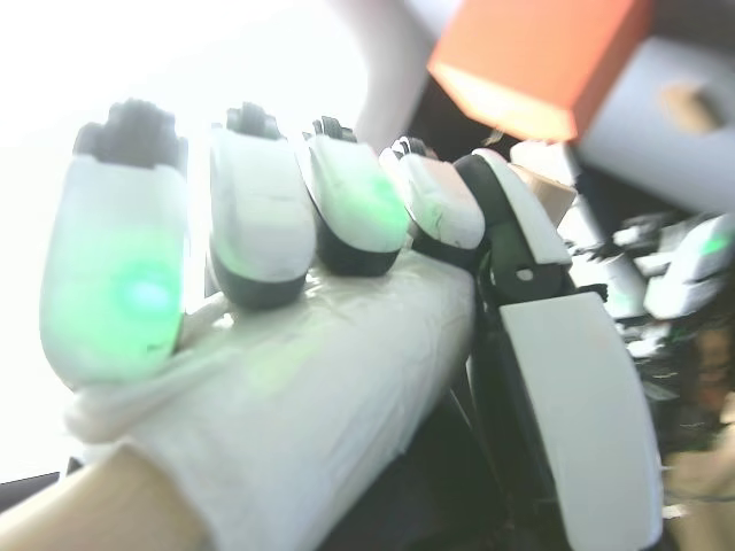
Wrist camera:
Input: In terms of distance to the camera, which is greater: the spot at pixel (668, 83) or the spot at pixel (354, 233)?
Output: The spot at pixel (668, 83), I'd say.
Input: what is distance of the spot at pixel (361, 241) to the camera
Output: Close to 69 mm.
Input: Now determine: the spot at pixel (554, 44) or the spot at pixel (539, 280), which is farther from the camera?
Output: The spot at pixel (554, 44) is further away.
